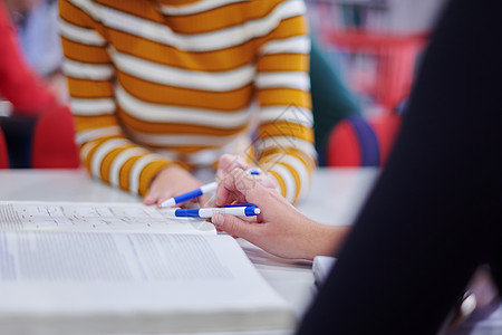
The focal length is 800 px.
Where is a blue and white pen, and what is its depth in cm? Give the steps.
Position in the image: (198, 192)
Opposite edges: (160, 207), (259, 170)
Apparent span = √((259 − 160)² + (207 − 170)²) = 106 px
Real span ≈ 13.5 cm
Depth = focal length × real span / apparent span = 800 × 13.5 / 106 = 101.9 cm
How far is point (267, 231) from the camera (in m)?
0.878
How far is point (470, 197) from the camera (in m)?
0.630
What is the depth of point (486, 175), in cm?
62.8
